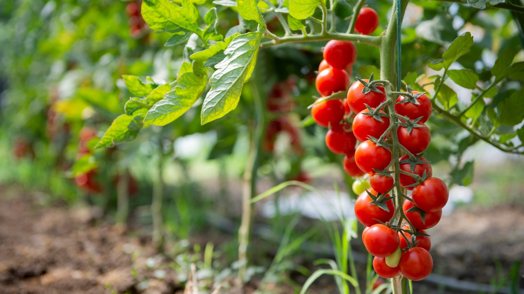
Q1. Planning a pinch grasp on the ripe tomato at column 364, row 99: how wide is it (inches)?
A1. 1.1 inches wide.

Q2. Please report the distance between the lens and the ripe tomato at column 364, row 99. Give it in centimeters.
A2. It's about 34.2 centimeters away.

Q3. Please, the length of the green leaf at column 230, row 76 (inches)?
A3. 3.1 inches, roughly.

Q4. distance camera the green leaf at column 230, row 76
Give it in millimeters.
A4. 341 millimeters from the camera.

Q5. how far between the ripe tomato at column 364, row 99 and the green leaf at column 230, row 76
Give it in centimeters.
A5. roughly 10.0 centimeters

